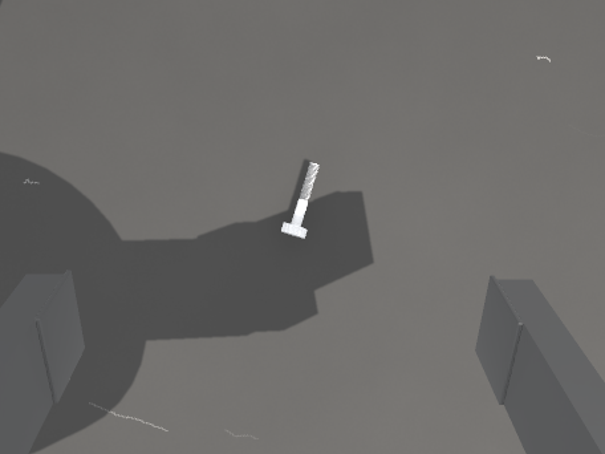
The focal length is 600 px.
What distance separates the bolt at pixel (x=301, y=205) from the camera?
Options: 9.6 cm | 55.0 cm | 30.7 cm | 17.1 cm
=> 17.1 cm
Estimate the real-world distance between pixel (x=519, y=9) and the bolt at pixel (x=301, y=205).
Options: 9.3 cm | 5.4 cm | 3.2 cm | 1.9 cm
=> 9.3 cm
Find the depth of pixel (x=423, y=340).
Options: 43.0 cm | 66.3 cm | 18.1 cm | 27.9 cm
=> 18.1 cm
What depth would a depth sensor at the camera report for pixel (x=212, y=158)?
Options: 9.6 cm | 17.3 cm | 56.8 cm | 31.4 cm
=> 17.3 cm
